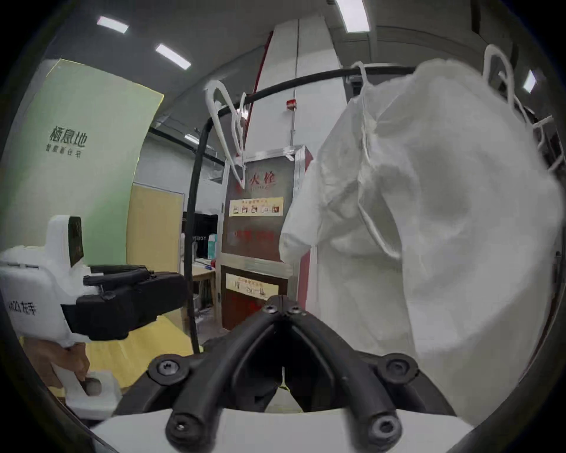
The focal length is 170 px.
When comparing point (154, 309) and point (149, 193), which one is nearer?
point (154, 309)

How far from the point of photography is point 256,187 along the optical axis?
1129 mm

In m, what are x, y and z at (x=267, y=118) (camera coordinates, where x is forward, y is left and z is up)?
(1.448, 0.154, 1.083)

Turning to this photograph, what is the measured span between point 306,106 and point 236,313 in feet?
6.067

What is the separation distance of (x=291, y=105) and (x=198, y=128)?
4.808 meters

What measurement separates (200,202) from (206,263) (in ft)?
15.705

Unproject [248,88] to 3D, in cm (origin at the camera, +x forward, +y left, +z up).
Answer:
(318.3, 84.5, 343.9)

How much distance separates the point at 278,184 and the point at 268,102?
1140 millimetres

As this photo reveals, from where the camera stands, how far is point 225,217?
1.232 m

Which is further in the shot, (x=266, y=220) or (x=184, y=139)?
(x=184, y=139)

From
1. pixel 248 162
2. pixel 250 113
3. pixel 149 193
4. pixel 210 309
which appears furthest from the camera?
pixel 210 309

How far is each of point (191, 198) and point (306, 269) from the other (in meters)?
0.869

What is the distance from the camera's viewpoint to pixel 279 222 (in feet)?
3.387

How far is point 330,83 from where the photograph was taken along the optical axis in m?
1.189

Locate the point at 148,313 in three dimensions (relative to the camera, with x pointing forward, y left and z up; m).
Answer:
(0.098, 0.114, -0.073)

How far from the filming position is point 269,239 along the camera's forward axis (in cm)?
105.2

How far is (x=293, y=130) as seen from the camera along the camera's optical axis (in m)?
1.302

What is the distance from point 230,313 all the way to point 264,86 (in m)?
2.403

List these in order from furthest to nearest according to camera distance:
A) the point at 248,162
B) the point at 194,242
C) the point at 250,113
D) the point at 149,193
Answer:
the point at 194,242
the point at 250,113
the point at 248,162
the point at 149,193

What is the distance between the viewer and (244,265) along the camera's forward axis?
112.3cm

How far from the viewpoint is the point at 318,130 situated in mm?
1207

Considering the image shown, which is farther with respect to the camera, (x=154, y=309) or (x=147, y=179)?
(x=147, y=179)

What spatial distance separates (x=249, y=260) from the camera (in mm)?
1109
